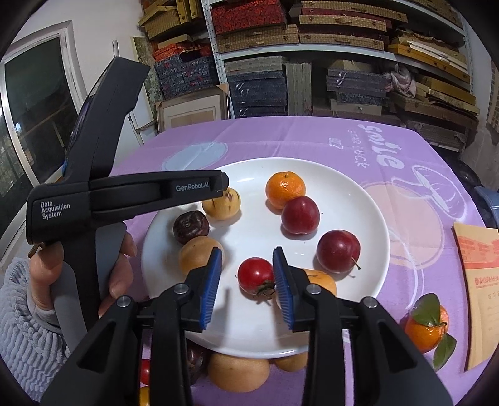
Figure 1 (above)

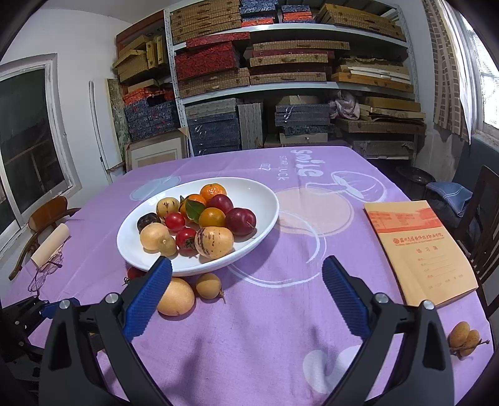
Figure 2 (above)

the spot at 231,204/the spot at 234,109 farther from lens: spot at 234,109
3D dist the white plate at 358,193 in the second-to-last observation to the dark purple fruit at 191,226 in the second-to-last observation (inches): 7.8
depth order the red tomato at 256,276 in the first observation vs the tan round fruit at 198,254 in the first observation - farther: tan round fruit
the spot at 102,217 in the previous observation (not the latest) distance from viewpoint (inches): 2.8
